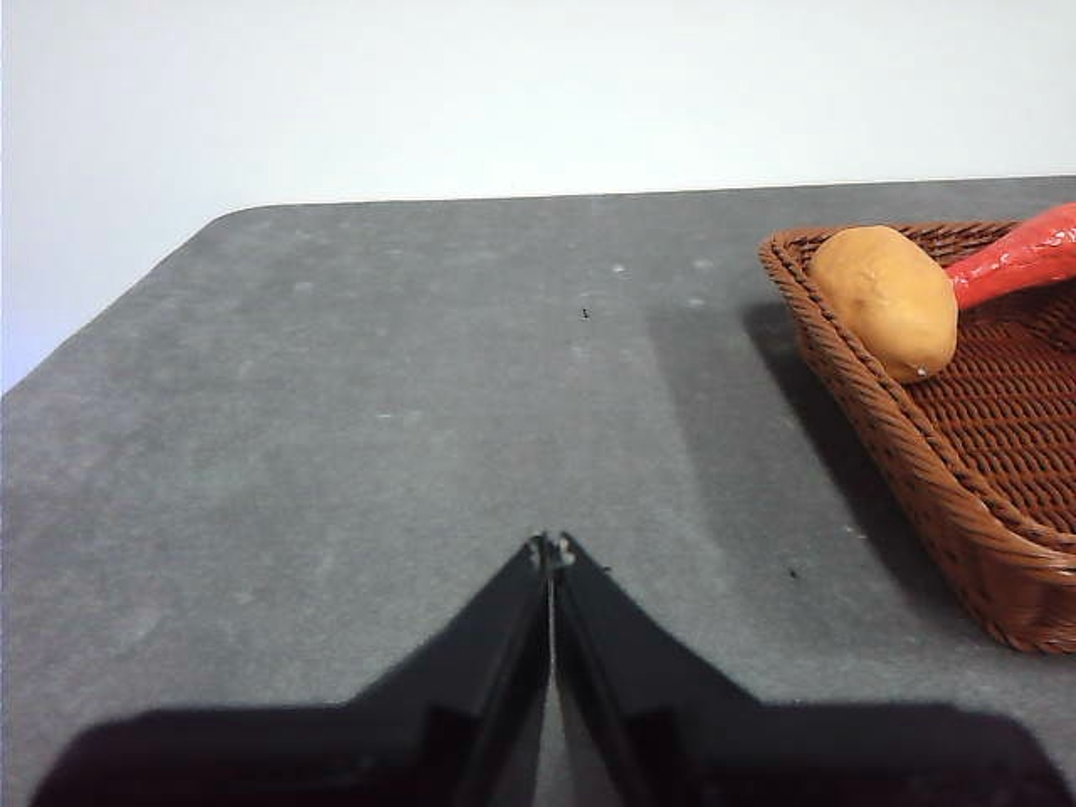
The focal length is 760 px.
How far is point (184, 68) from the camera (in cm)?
67.7
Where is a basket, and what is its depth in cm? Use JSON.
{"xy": [972, 444], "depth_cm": 34.3}
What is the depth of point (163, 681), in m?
0.263
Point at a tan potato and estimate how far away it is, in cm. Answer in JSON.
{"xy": [886, 290], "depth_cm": 36.5}
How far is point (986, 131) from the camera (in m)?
0.728
